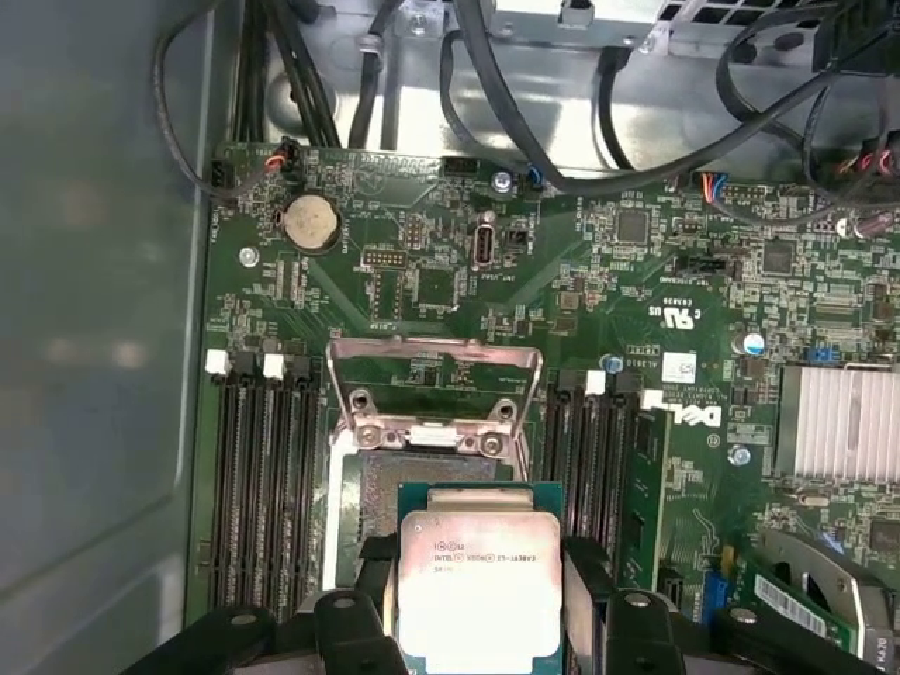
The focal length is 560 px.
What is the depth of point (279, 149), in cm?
19.7
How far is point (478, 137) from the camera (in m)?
0.231
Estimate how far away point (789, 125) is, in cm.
21.7
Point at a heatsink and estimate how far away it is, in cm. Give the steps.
Position in the image: (838, 428)
Endpoints: (836, 480), (841, 370)
Size in the image = sqrt((841 - 836)**2 + (480 - 370)**2) = 110 px
True size ~ 4.2 cm
Distance = focal length * true size / size in the image = 560 * 4.2 / 110 = 21.4 cm
